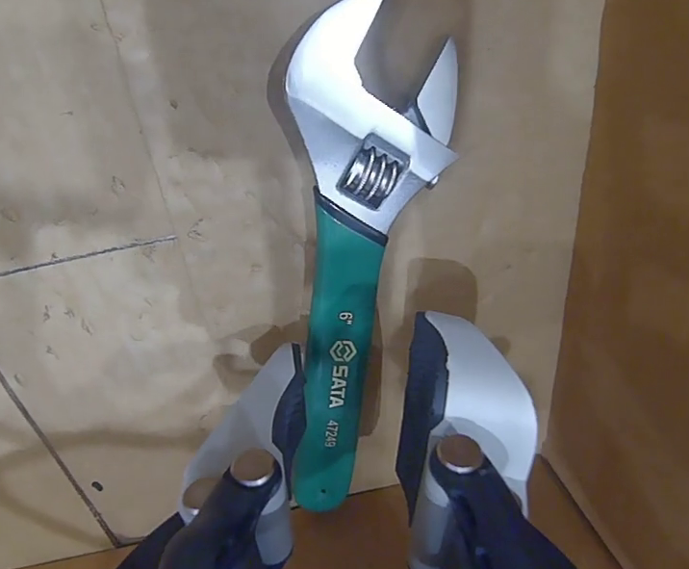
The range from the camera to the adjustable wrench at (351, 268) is 12 cm.
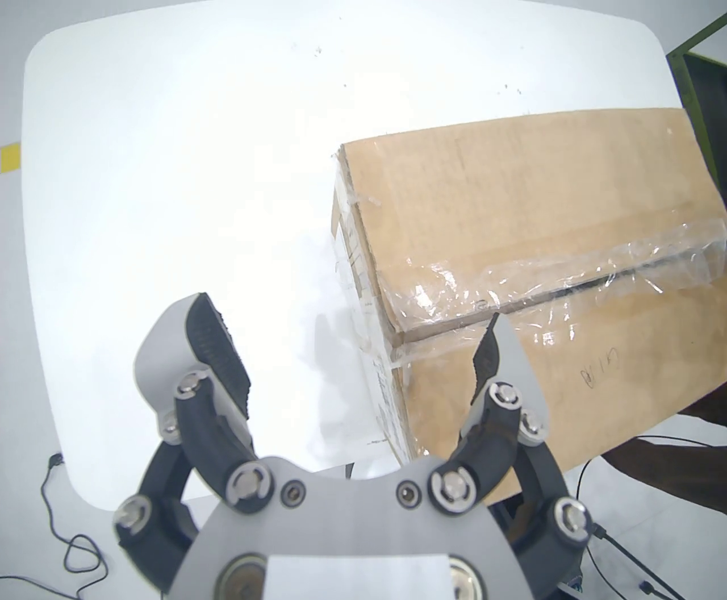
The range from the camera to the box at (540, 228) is 17 cm.
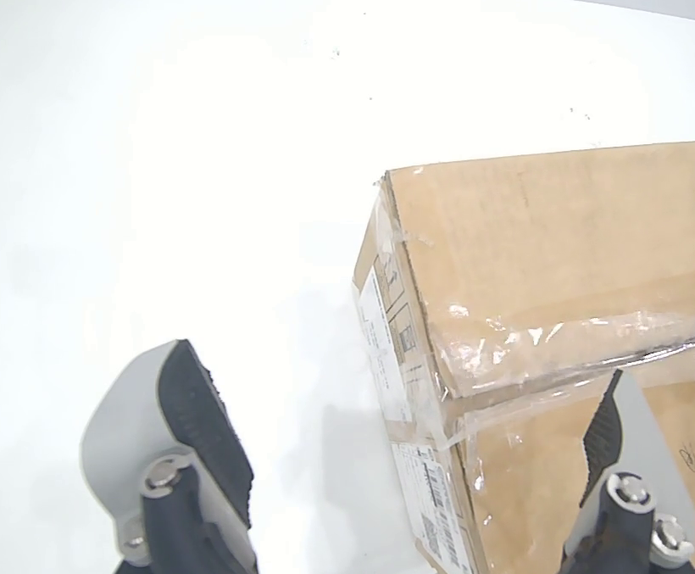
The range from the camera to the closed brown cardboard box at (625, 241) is 21 cm.
